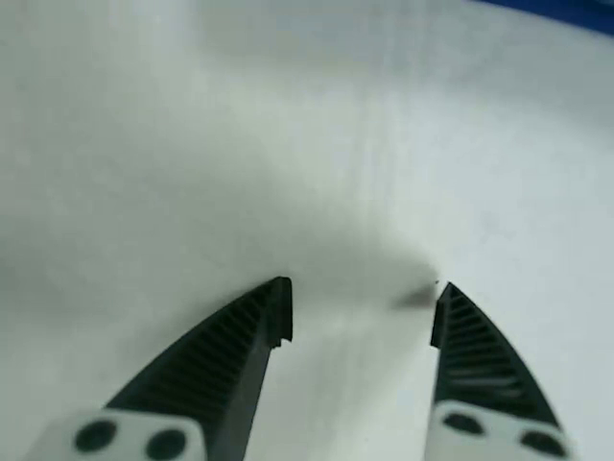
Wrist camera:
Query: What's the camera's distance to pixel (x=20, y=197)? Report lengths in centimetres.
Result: It's about 10.7cm away.
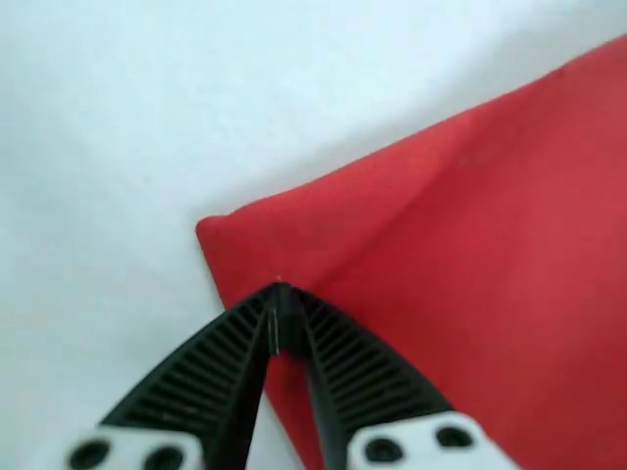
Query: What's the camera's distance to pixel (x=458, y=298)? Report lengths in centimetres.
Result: It's about 13.8cm away.
